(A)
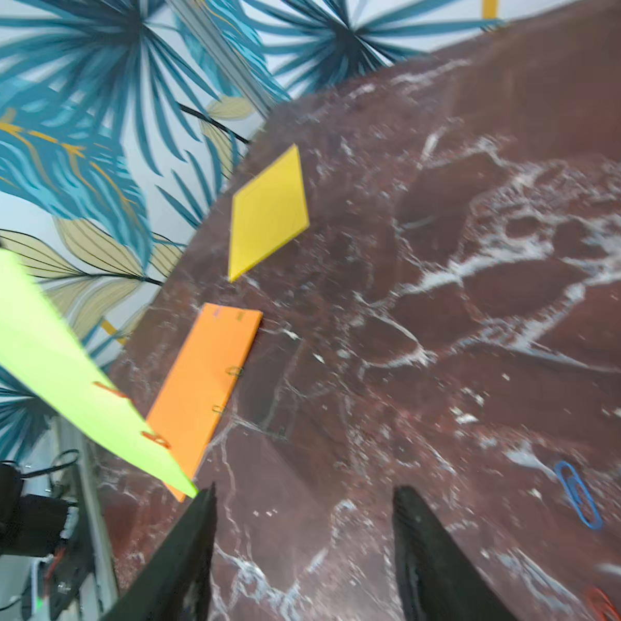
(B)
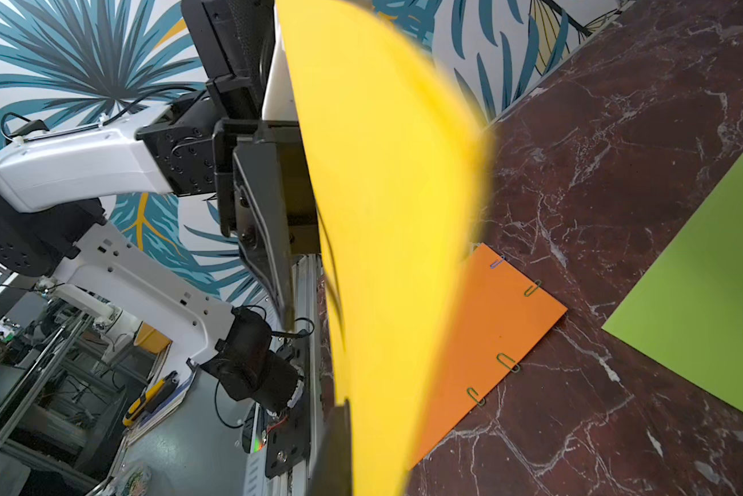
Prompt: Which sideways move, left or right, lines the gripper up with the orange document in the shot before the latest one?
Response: Left

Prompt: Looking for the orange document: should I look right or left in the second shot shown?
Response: Right

